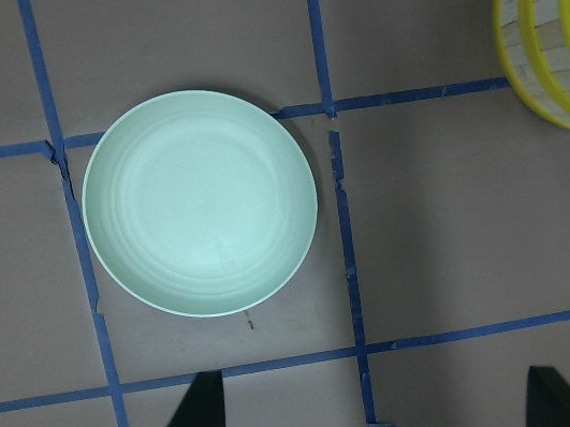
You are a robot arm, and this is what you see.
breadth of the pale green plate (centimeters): 20.1
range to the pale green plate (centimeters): 45.6
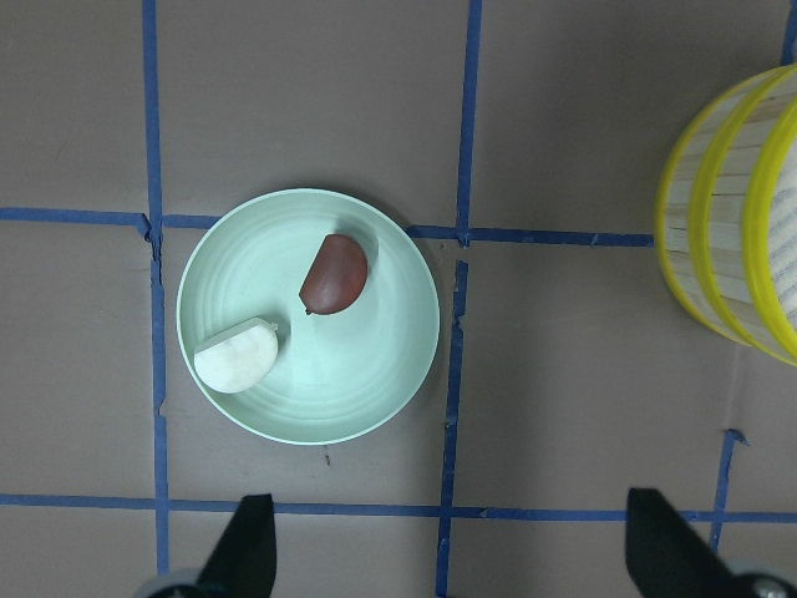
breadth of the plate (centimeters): 20.2
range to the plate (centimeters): 47.2
